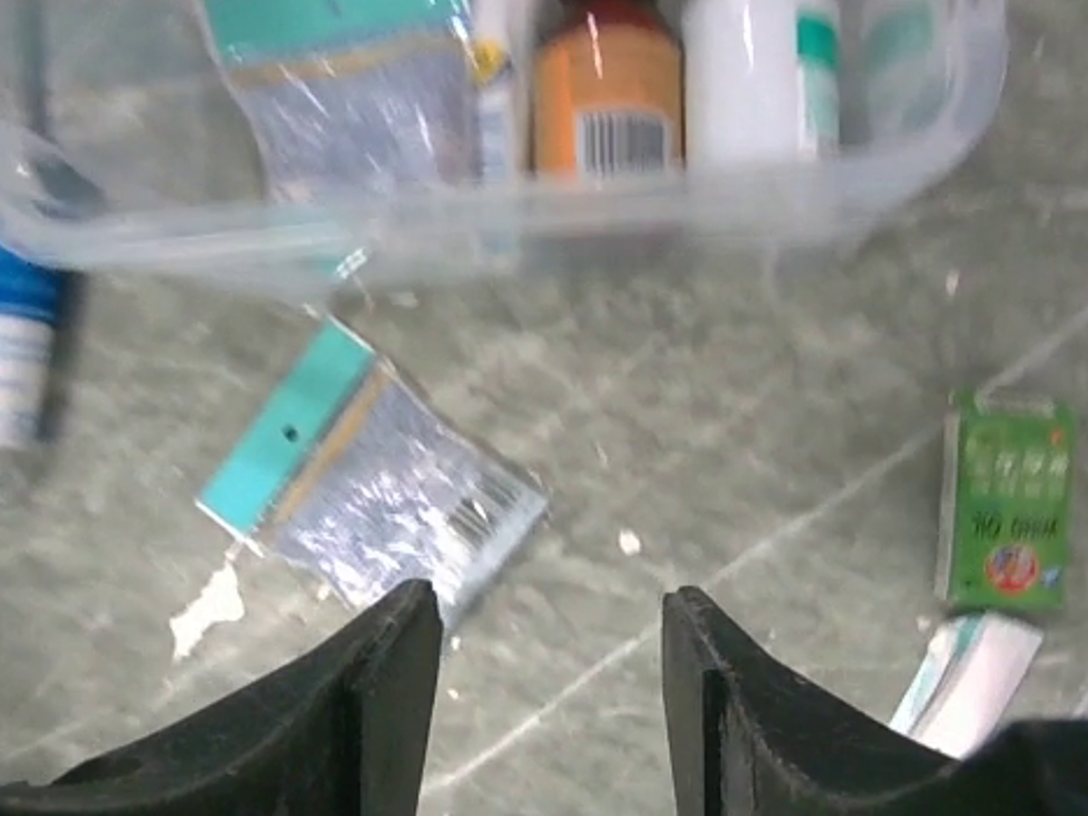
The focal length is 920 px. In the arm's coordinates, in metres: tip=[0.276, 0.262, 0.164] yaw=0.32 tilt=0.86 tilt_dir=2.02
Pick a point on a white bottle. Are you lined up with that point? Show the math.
White bottle: pixel (761, 22)
Spot straight below the gripper: (642, 526)
Offset right in the image: about 0.035 m
Offset up in the image: about 0.141 m
Image right, in the arm's axes = (cos(yaw), sin(yaw)) = (cos(0.32), sin(0.32)) = (0.949, 0.315)
Image up, in the arm's axes = (-sin(yaw), cos(yaw)) = (-0.315, 0.949)
Move = offset right * image right + offset up * image up = 0.035 * (0.949, 0.315) + 0.141 * (-0.315, 0.949) = (-0.011, 0.145) m
Target = tip + move = (0.276, 0.262) + (-0.011, 0.145) = (0.265, 0.407) m
Length of the move = sqrt((-0.011)^2 + 0.145^2) = 0.145 m
Lined up (within 0.02 m)? 0.145 >= 0.02, so no
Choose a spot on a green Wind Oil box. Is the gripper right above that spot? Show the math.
Green Wind Oil box: pixel (1010, 440)
Spot straight below the gripper: (642, 526)
Offset right in the image: about 0.109 m
Offset up in the image: about 0.028 m
Image right, in the arm's axes = (cos(yaw), sin(yaw)) = (cos(0.32), sin(0.32)) = (0.949, 0.315)
Image up, in the arm's axes = (-sin(yaw), cos(yaw)) = (-0.315, 0.949)
Move = offset right * image right + offset up * image up = 0.109 * (0.949, 0.315) + 0.028 * (-0.315, 0.949) = (0.095, 0.061) m
Target = tip + move = (0.276, 0.262) + (0.095, 0.061) = (0.371, 0.323) m
Length of the move = sqrt(0.095^2 + 0.061^2) = 0.113 m
Lined up (within 0.02 m)? 0.113 >= 0.02, so no
